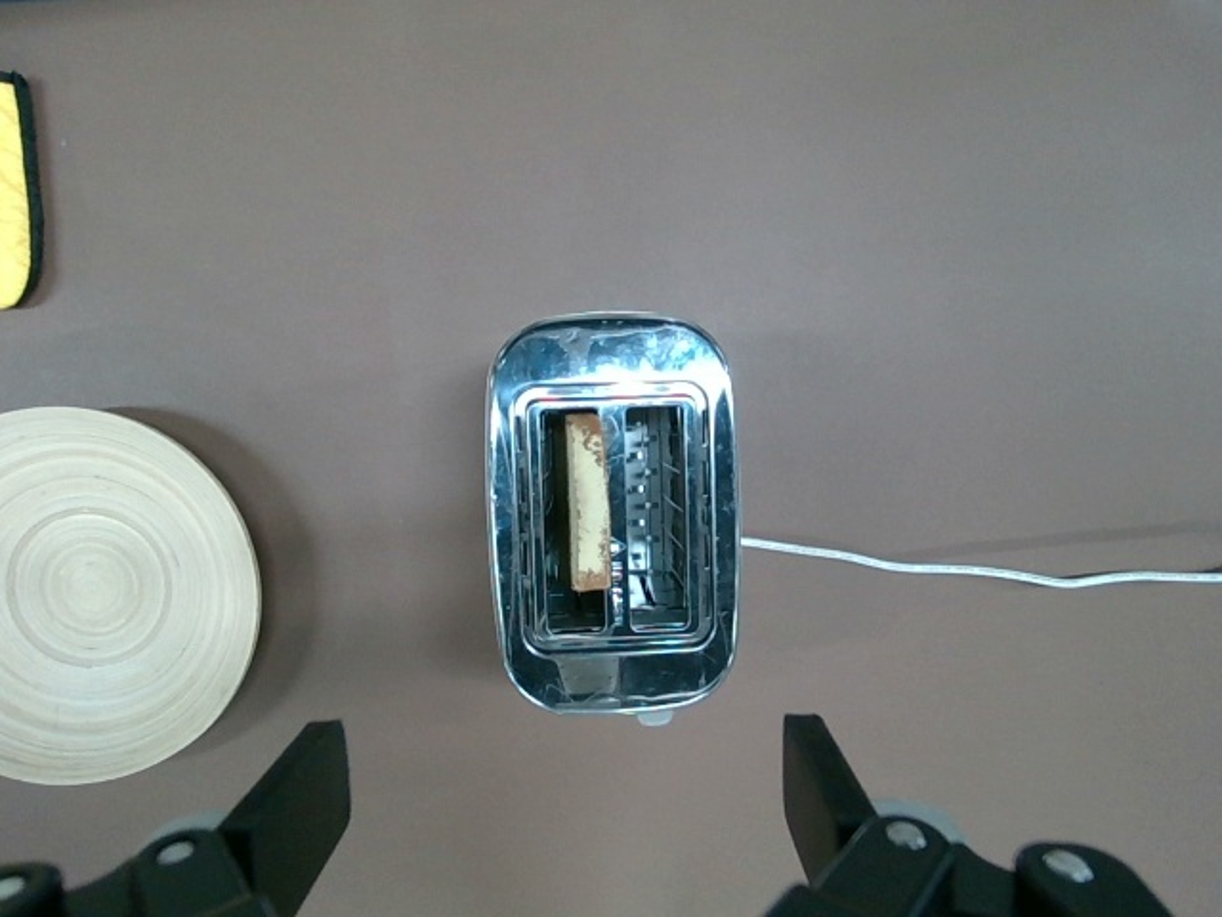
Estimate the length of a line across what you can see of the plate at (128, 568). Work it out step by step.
Physical size ≈ 28.8 cm
Opposite edges: (129, 421), (129, 772)
Apparent size = 772 - 421 = 351 px
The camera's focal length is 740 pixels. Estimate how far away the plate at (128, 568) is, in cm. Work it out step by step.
Distance = focal length * physical size / apparent size = 740 * 28.8 / 351 = 60.7 cm
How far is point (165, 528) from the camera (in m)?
0.587
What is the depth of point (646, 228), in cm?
62.5
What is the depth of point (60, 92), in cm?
59.3
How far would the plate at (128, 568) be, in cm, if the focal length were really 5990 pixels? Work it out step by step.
Distance = focal length * physical size / apparent size = 5990 * 28.8 / 351 = 491.5 cm
